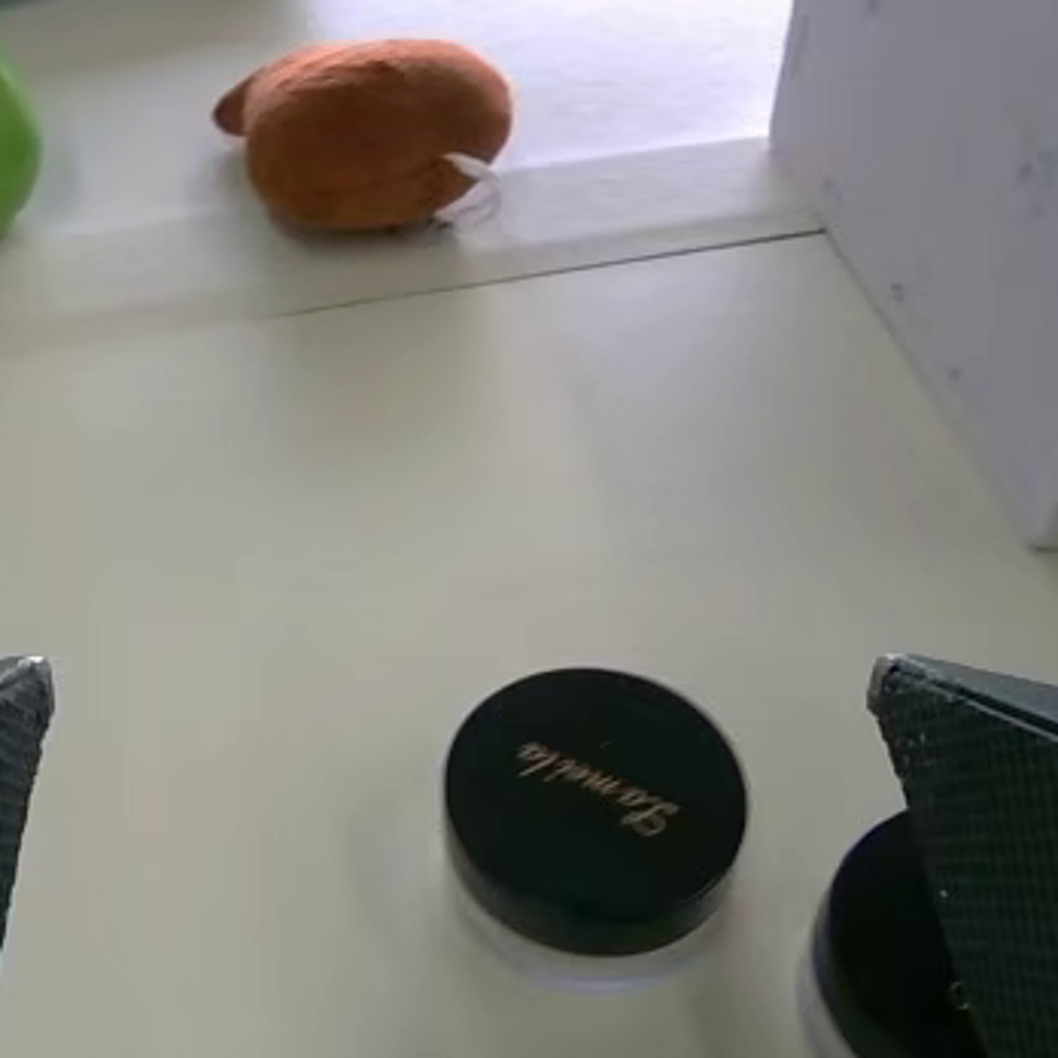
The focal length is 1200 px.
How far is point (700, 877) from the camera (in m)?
0.193
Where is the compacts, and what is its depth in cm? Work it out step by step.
Location: (591, 804)
Opposite edges: (445, 813), (746, 813)
Span in pixels = 746 - 445 = 301 px
Physical span ~ 5.0 cm
Distance from the camera = focal length * physical span / span in pixels = 1200 * 5.0 / 301 = 19.9 cm
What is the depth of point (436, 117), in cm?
34.9
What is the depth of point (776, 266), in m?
0.354
